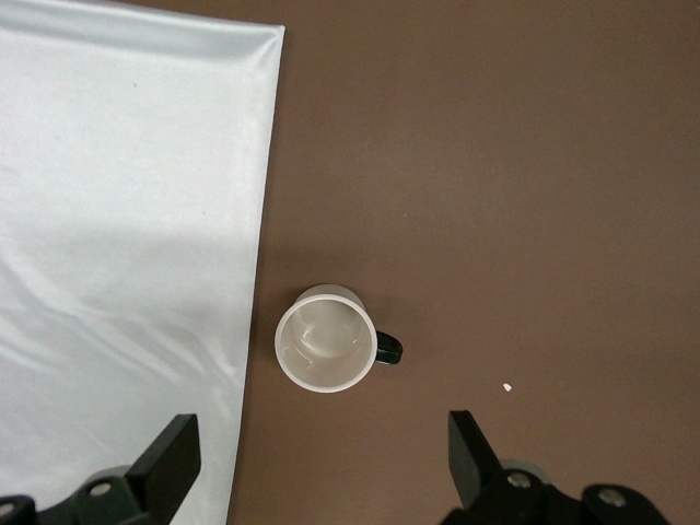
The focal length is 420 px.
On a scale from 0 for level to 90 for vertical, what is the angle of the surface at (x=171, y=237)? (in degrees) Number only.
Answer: 0
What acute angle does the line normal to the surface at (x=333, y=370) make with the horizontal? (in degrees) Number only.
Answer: 0
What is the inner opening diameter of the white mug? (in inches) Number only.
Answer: 3.4
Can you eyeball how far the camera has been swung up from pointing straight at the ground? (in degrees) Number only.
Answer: 6
